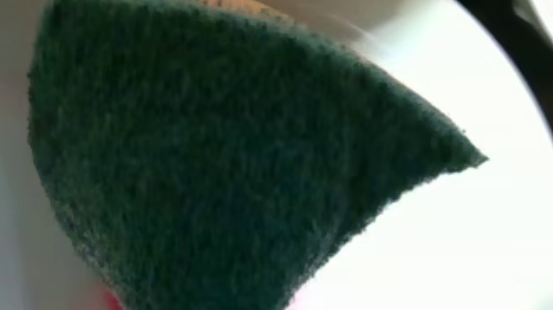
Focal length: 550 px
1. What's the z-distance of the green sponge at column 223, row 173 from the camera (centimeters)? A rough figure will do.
7 cm
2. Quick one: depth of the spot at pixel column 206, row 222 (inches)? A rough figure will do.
3 in
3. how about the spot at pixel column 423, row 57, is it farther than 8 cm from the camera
yes
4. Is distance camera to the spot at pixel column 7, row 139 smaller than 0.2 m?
yes
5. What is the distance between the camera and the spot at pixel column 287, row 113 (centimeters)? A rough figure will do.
7 cm
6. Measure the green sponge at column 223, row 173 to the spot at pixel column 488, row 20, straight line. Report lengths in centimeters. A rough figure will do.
9 cm
